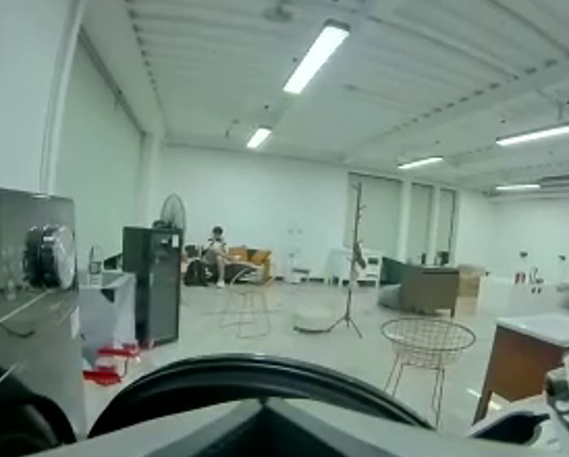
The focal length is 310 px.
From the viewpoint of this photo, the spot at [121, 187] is 11.9 feet away.
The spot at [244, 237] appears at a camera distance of 17.0 feet.
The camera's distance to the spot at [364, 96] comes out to 12.5 feet.
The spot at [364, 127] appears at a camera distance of 16.1 feet.
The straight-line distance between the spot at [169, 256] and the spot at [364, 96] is 9.9 feet.
